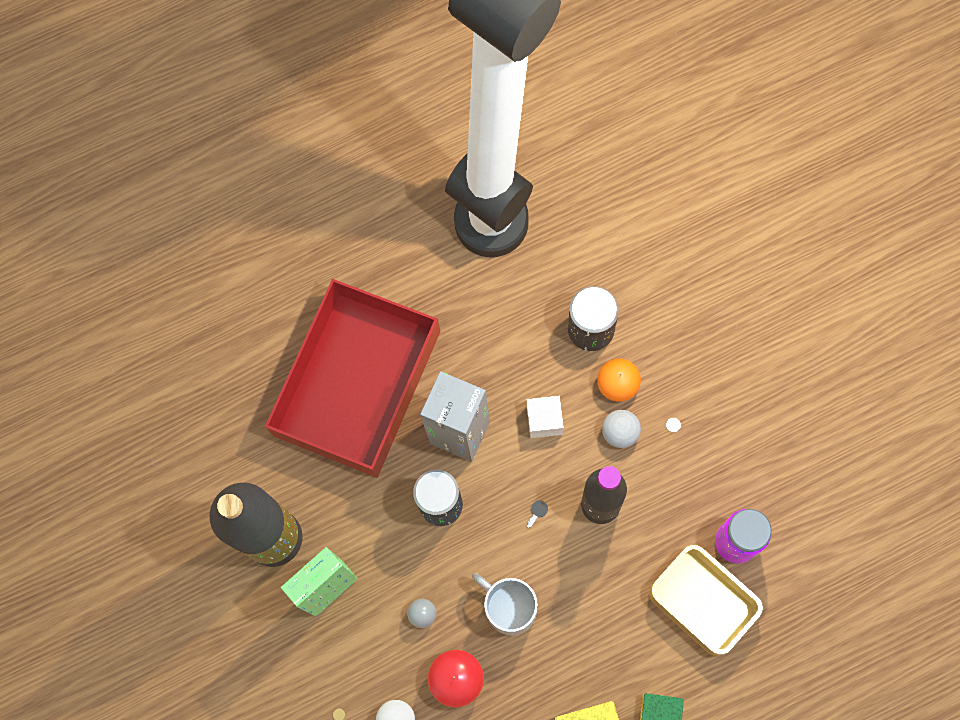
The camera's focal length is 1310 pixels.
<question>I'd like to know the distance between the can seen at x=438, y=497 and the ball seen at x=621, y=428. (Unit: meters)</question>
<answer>0.30</answer>
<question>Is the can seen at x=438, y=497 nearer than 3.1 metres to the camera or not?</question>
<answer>Yes.</answer>
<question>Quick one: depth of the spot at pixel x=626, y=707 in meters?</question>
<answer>1.92</answer>
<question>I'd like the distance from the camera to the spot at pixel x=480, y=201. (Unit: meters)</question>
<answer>1.95</answer>
